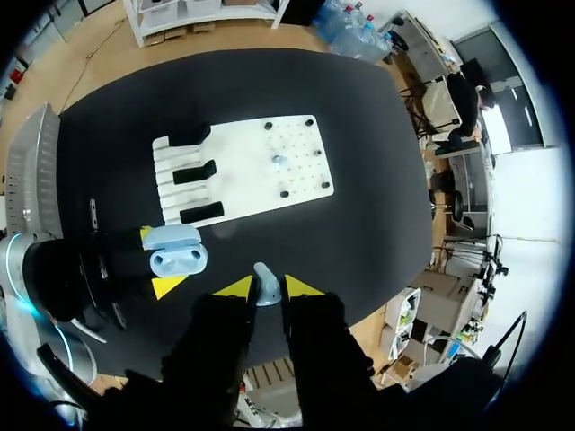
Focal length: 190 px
Looking through the camera, the surface at <234, 125> is about 11.3 inches away.
A string stretched from the surface at <239, 210> to the surface at <172, 279> would measure 6.6 inches.
Of the surface at <239, 210> and the surface at <371, 234>, the one with the larger depth is the surface at <371, 234>.
As far as I can tell, the surface at <257, 249> is 12.2 inches from the camera.
